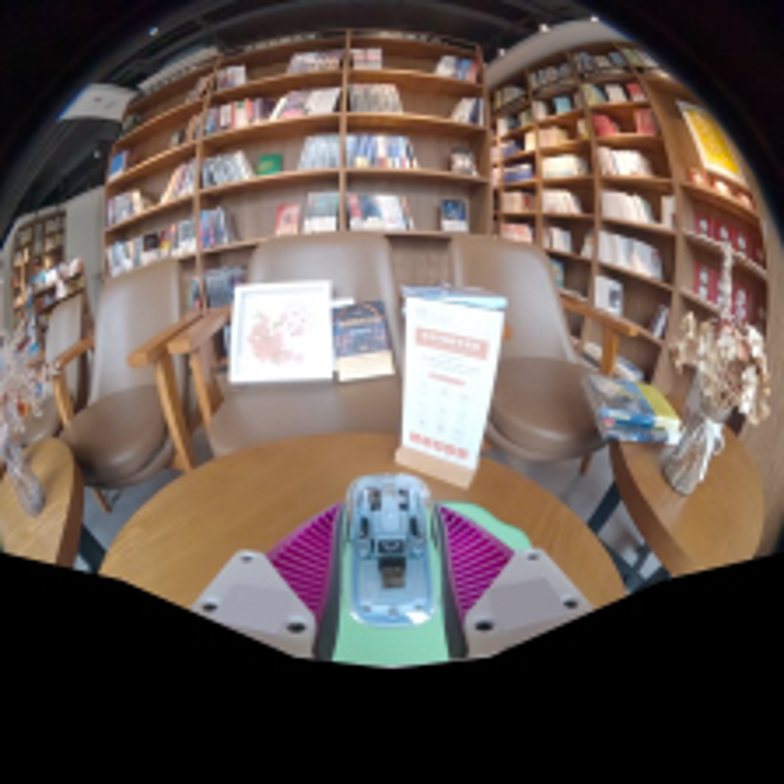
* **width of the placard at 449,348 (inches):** 4
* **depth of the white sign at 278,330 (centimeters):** 81
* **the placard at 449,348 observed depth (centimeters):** 32
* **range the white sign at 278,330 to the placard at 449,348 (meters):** 0.64
